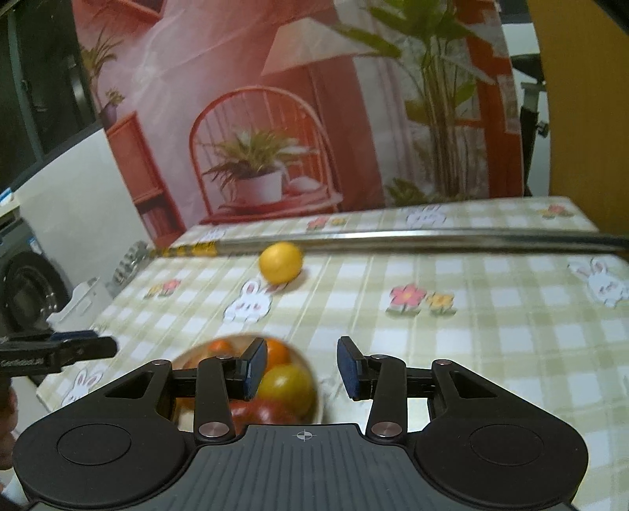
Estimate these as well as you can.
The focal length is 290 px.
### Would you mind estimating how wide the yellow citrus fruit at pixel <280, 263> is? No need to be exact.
62mm

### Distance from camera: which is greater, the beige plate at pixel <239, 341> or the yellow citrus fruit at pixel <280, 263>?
the yellow citrus fruit

